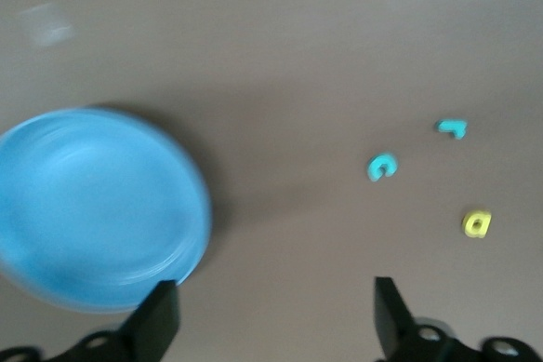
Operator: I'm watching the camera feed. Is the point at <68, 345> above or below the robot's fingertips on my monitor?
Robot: Below.
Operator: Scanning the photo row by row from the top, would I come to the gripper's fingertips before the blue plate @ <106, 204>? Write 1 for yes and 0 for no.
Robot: 0.
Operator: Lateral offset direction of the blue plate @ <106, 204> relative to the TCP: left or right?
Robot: Left.
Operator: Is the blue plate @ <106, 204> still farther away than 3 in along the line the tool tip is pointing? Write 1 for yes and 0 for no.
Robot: 1
